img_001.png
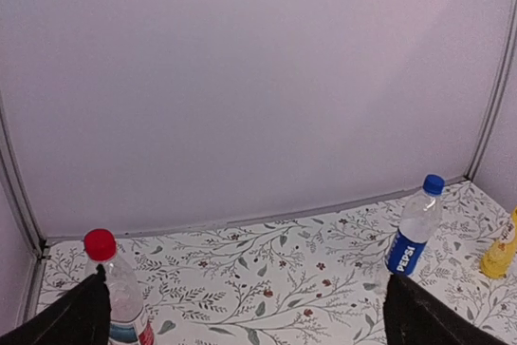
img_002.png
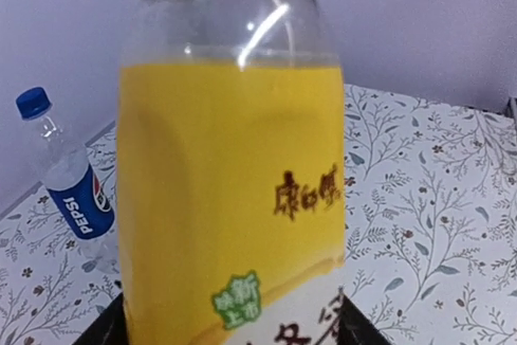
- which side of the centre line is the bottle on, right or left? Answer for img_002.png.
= left
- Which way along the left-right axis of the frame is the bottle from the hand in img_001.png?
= right
